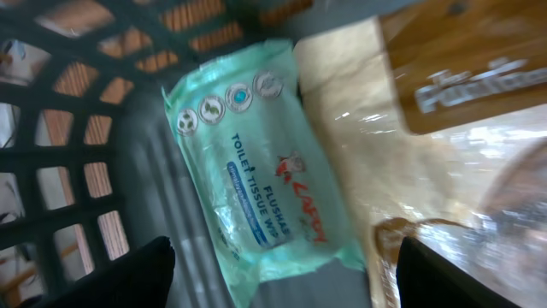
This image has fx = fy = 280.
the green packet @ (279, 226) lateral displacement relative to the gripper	0.3 centimeters to the right
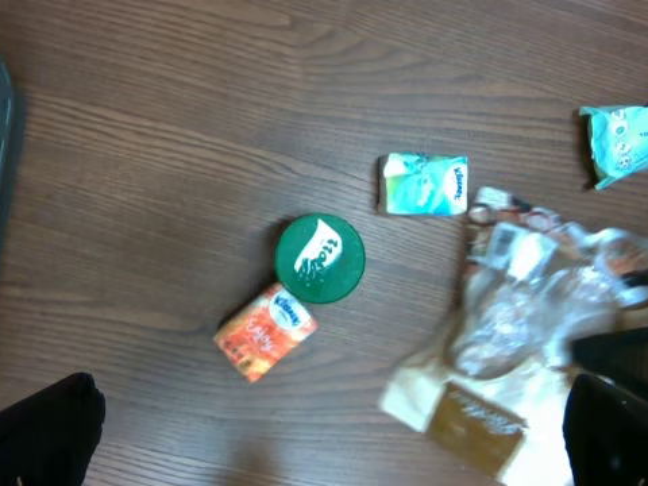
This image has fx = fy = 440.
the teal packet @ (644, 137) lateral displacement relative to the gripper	29.7 centimeters to the right
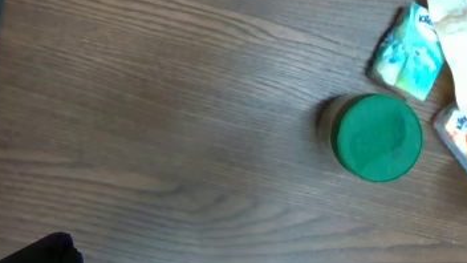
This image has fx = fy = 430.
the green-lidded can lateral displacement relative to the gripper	6.1 centimeters to the right
